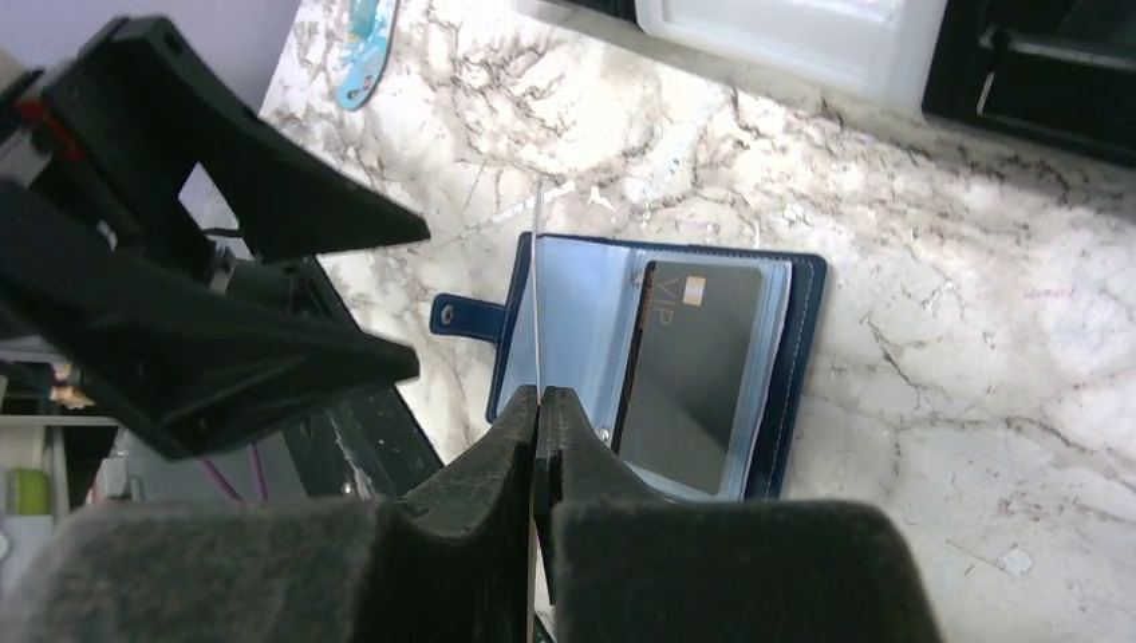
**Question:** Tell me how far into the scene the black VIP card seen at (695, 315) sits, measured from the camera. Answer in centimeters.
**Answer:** roughly 22.9 centimeters

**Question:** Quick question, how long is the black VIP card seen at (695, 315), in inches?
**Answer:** roughly 3.3 inches

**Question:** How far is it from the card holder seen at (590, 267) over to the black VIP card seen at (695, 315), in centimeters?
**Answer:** roughly 6.2 centimeters

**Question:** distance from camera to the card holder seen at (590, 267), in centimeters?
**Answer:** roughly 27.0 centimeters

